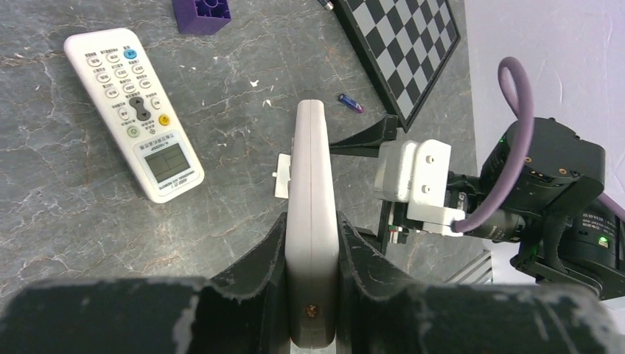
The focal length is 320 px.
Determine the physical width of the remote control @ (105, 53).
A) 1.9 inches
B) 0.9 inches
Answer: A
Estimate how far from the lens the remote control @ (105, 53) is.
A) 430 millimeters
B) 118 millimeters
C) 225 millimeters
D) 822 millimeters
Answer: C
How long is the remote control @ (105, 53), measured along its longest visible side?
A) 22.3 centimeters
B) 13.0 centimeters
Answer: B
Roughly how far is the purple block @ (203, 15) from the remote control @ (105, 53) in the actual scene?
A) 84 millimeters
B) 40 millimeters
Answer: A
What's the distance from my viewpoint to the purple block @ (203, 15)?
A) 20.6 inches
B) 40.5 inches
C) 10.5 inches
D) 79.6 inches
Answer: C
